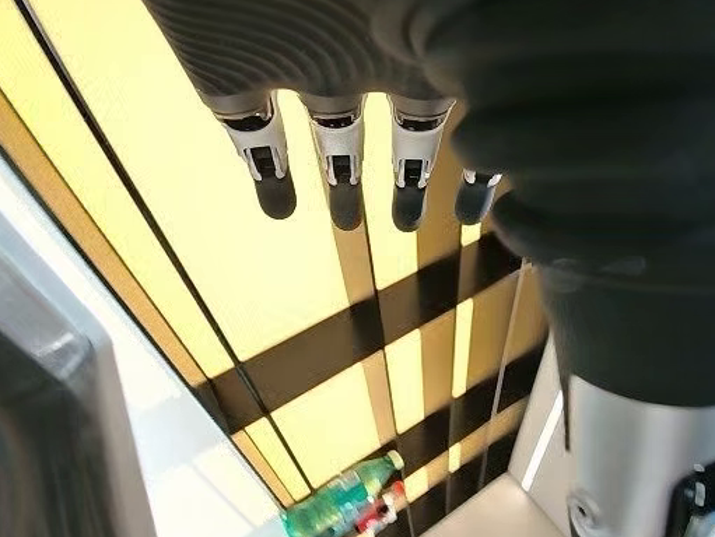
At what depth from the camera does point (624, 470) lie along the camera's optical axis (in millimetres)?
65

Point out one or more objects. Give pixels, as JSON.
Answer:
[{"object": "green bottles", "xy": [342, 506]}]

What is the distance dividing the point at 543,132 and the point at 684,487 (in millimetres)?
56

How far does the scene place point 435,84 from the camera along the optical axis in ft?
0.220

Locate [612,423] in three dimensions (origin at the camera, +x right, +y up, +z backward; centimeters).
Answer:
(3.7, -2.2, -6.2)

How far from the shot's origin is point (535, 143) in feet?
0.174

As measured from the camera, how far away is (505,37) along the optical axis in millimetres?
50

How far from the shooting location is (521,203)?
62mm

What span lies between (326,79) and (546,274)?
0.052 meters

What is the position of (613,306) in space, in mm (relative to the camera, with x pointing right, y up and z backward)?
(33, -5, -56)

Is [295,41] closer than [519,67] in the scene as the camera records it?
No

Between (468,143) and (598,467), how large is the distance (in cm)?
5.4

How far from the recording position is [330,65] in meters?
0.079

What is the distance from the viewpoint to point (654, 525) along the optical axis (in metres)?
0.069

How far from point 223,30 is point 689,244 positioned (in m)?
0.073

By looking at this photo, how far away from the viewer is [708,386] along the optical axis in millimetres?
55

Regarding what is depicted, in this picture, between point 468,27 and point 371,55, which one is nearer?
point 468,27
